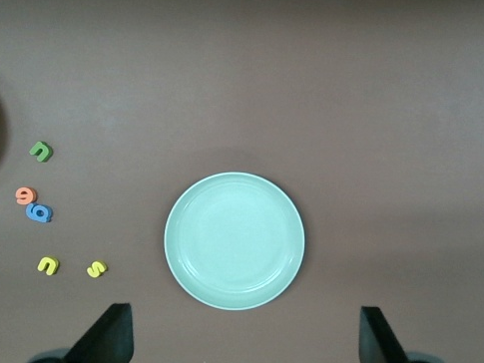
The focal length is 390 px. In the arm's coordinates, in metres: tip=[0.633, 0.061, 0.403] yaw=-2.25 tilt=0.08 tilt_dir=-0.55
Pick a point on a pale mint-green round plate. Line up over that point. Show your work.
Pale mint-green round plate: at (234, 234)
Going straight down, the gripper lands at: (267, 205)
Offset right in the picture ≈ -0.050 m
Offset up in the picture ≈ -0.043 m
Picture right, in the arm's axes = (cos(yaw), sin(yaw)) = (cos(-2.25), sin(-2.25)) = (-0.628, -0.778)
Picture up, in the arm's axes = (-sin(yaw), cos(yaw)) = (0.778, -0.628)
Move = offset right × picture right + offset up × picture up = -0.050 × (-0.628, -0.778) + (-0.043) × (0.778, -0.628) = (-0.002, 0.066) m
Target = tip + move = (0.633, 0.061) + (-0.002, 0.066) = (0.631, 0.127) m
Distance to move = √((-0.002)² + 0.066²) = 0.066 m
Already lined up (within 0.02 m)? 0.066 ≥ 0.02, so no
